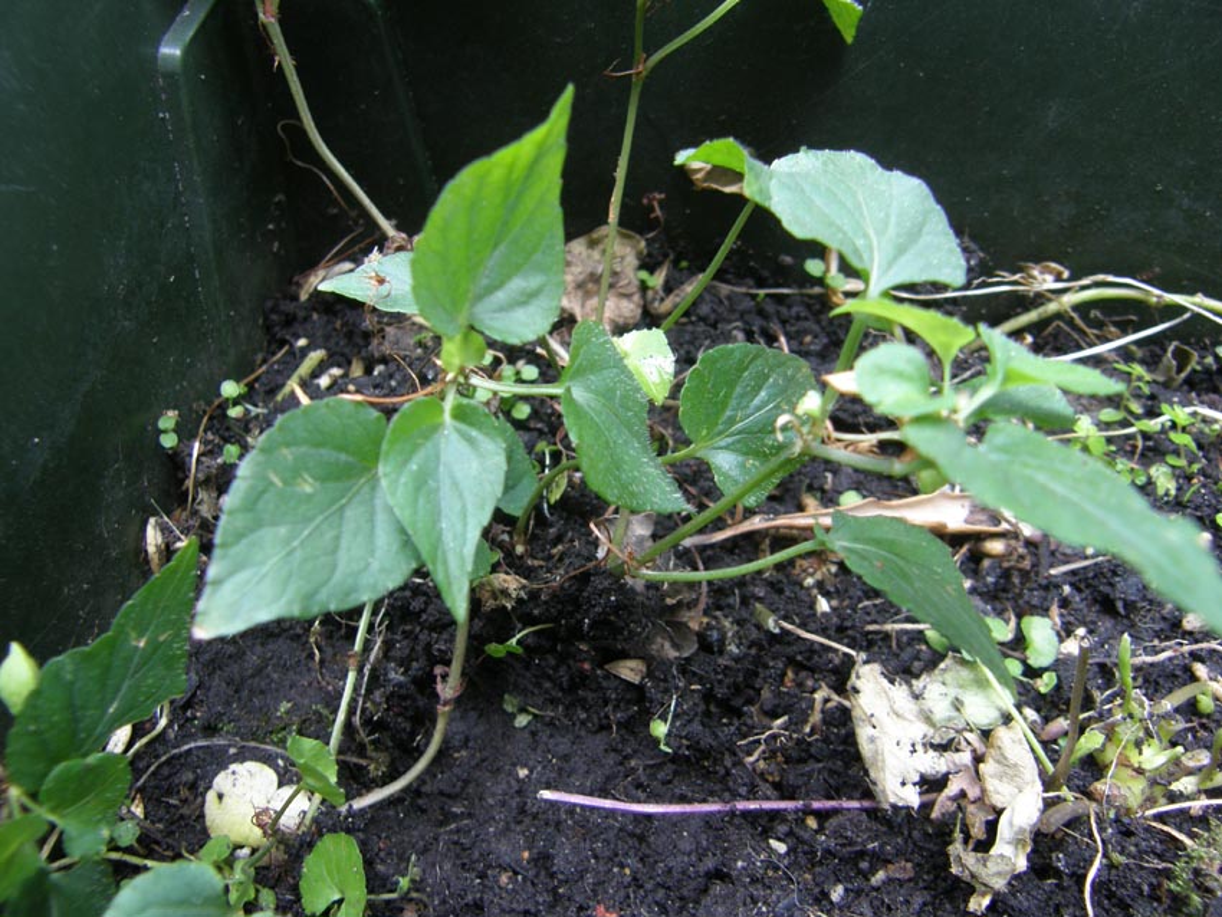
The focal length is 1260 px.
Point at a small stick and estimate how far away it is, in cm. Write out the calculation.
Location: (712, 807)
Edges: (539, 798), (933, 798)
Span in the image = 933 - 539 = 394 px
True span: about 8.3 cm
Depth = focal length * true span / span in the image = 1260 * 8.3 / 394 = 26.5 cm
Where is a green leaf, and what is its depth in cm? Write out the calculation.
Location: (498, 242)
Edges: (457, 334), (570, 86)
Span in the image = sqrt((570 - 457)^2 + (334 - 86)^2) = 273 px
True span: about 4.5 cm
Depth = focal length * true span / span in the image = 1260 * 4.5 / 273 = 20.8 cm
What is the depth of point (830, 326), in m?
0.340
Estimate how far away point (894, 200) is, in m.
0.231
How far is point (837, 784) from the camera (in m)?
0.270
